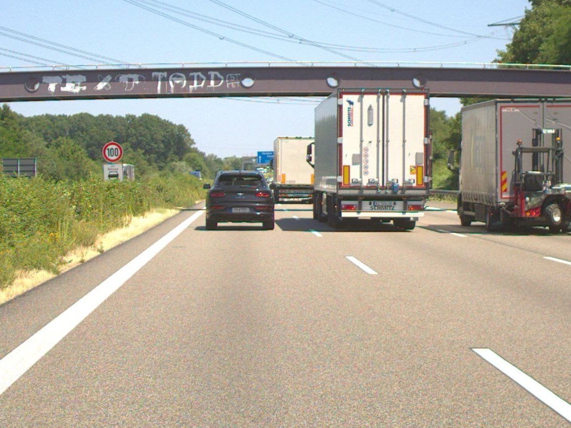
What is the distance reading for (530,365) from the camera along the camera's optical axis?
13.8m

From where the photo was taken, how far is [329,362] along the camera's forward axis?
13.9 meters

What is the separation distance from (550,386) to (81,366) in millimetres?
3696

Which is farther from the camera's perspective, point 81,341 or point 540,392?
point 81,341

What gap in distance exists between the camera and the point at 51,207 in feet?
104

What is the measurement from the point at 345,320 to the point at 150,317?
211 cm

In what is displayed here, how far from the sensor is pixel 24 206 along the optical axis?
28.6 meters

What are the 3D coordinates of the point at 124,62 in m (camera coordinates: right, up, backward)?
(-7.49, 7.04, -79.66)

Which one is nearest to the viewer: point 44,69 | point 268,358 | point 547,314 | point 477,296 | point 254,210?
point 268,358

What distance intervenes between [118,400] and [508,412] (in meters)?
2.58

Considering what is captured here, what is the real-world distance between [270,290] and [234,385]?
33.2 ft

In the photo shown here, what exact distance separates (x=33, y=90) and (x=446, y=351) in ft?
218

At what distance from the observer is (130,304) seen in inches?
785

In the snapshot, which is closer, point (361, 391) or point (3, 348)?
point (361, 391)

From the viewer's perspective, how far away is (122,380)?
491 inches

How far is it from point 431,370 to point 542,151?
3273cm

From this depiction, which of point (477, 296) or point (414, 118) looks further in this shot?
point (414, 118)

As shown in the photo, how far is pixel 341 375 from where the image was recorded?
12913mm

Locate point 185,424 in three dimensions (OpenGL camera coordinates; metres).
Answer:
(-0.61, -1.27, -10.41)

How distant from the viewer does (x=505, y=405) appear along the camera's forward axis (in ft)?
37.1

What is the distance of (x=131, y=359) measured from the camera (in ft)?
45.9

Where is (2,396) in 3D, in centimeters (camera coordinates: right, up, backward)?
(-193, -124, -1167)

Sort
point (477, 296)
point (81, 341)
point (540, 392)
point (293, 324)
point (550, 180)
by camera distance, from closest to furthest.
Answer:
1. point (540, 392)
2. point (81, 341)
3. point (293, 324)
4. point (477, 296)
5. point (550, 180)
